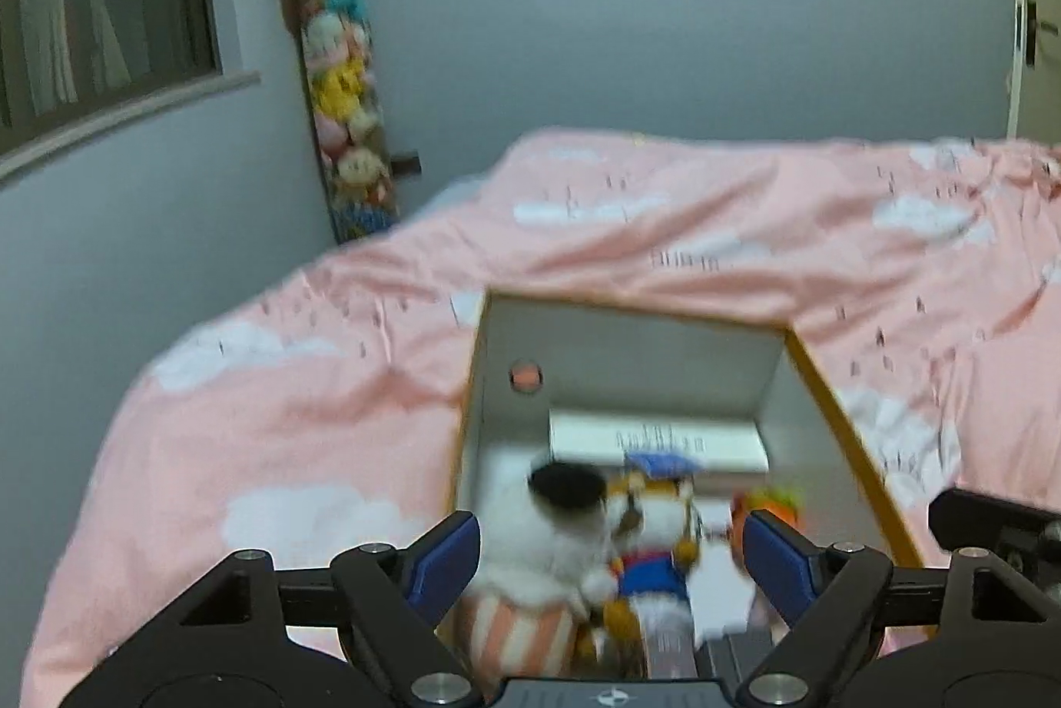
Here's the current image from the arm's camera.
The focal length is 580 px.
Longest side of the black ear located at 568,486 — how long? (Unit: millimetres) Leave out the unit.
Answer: 37
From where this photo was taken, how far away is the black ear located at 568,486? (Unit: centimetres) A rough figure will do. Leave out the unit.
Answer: 26
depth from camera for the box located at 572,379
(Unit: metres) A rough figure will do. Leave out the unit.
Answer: 0.41
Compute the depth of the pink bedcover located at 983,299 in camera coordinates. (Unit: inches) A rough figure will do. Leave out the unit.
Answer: 23
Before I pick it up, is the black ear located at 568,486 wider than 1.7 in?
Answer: No
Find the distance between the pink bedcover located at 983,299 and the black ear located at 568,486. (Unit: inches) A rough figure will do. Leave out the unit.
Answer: 23
